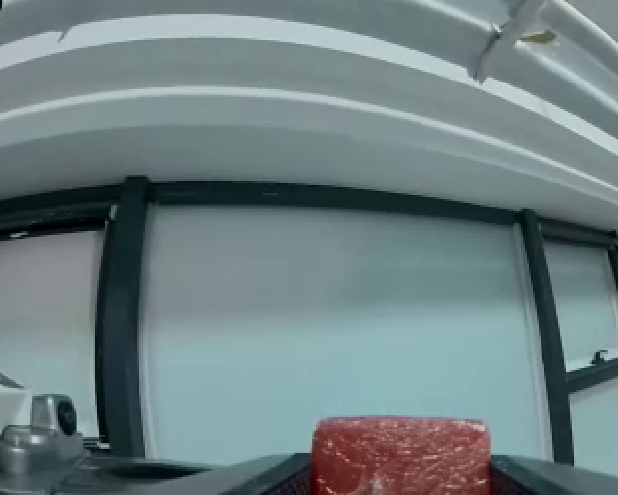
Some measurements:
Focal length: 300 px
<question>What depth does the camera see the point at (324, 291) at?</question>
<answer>Around 1067 mm.</answer>
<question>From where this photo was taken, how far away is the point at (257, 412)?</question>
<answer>Around 885 mm.</answer>
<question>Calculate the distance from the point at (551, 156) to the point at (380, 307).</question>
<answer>Around 1067 mm.</answer>
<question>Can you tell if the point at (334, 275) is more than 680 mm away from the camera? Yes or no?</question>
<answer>Yes.</answer>
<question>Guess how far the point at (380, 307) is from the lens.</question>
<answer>Around 1068 mm.</answer>
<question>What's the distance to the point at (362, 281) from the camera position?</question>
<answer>Around 1097 mm.</answer>
